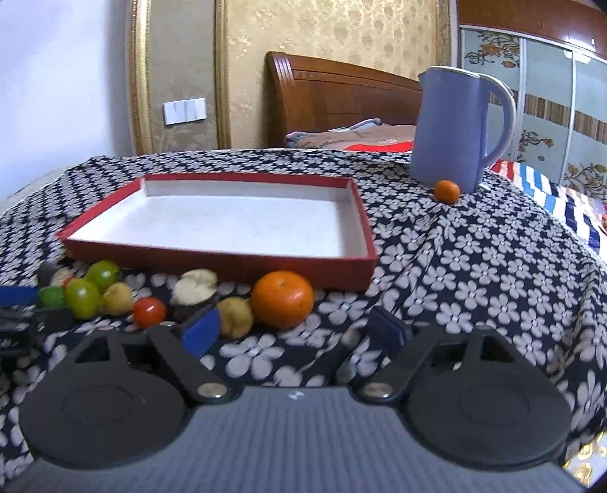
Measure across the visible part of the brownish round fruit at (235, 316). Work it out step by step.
Real span ≈ 2.9 cm
Endpoints: (233, 296), (238, 339)
Span in pixels = sqrt((238 - 233)^2 + (339 - 296)^2) = 43 px
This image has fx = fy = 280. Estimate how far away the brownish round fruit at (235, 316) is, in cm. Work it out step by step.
Depth = focal length * real span / span in pixels = 280 * 2.9 / 43 = 18.9 cm
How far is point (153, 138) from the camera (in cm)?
94.1
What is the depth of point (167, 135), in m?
0.974
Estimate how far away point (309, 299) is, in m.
0.194
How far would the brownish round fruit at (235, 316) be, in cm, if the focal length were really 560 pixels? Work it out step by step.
Depth = focal length * real span / span in pixels = 560 * 2.9 / 43 = 37.8 cm
